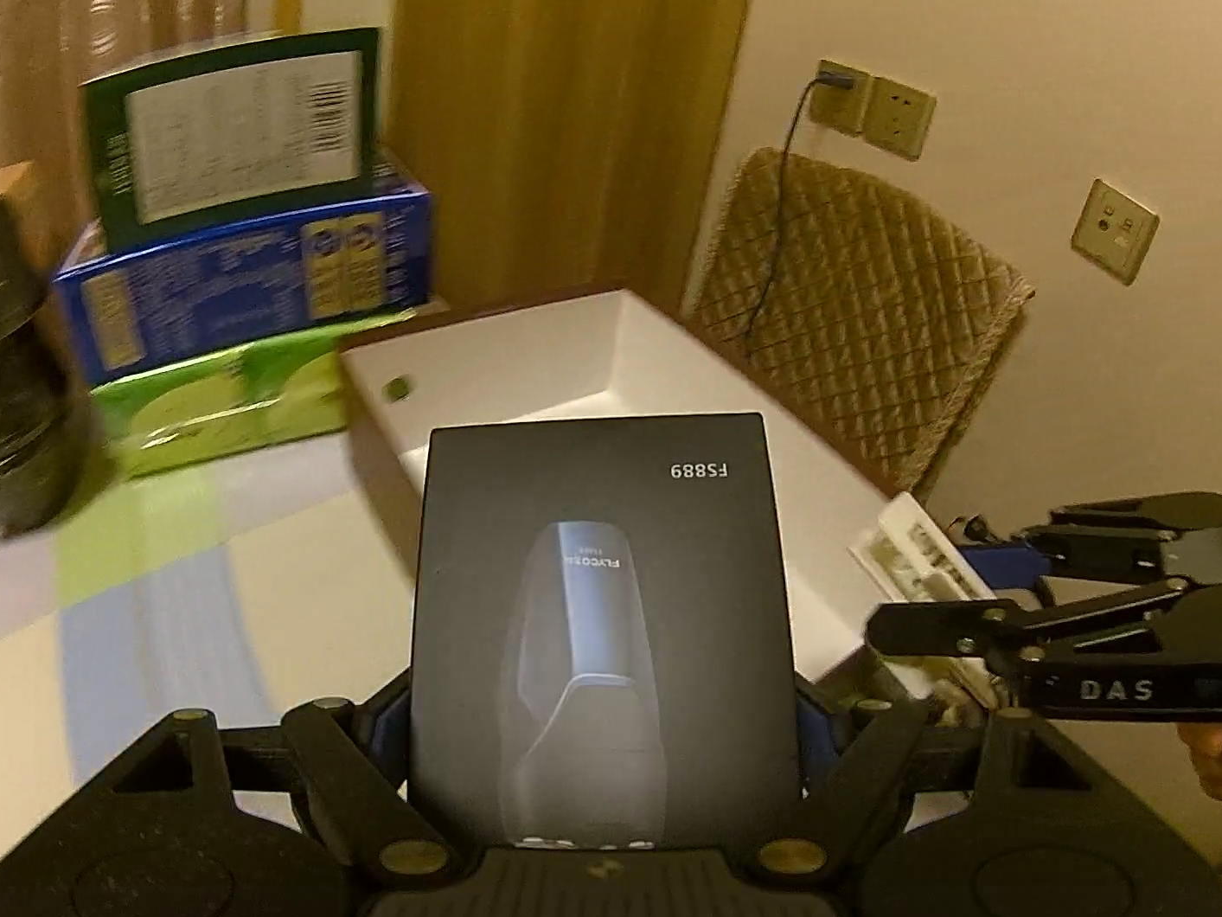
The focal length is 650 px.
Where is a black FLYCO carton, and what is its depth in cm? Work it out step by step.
Location: (604, 666)
Edges: (413, 631), (789, 631)
Size in pixels = 789 - 413 = 376 px
Actual size: about 7.6 cm
Depth = focal length * actual size / size in pixels = 650 * 7.6 / 376 = 13.1 cm
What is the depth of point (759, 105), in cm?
76.2
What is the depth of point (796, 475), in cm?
43.1
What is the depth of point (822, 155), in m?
0.73
